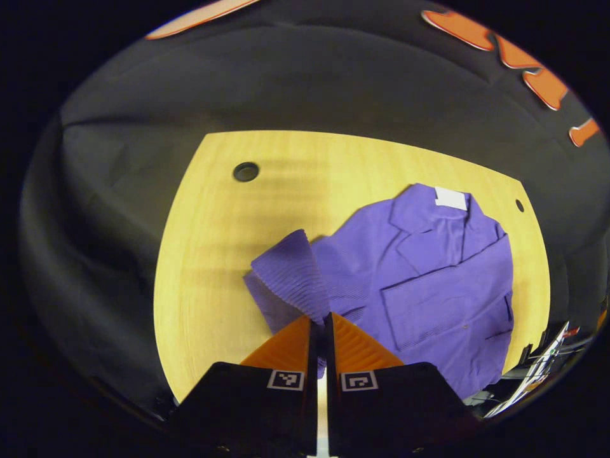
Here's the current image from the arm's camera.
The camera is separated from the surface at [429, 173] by 17.4 in.
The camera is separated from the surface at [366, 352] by 3.3 in.
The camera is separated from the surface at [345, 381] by 2.3 in.
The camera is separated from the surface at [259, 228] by 14.3 in.
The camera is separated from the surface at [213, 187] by 15.6 in.
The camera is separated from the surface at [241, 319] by 11.6 in.
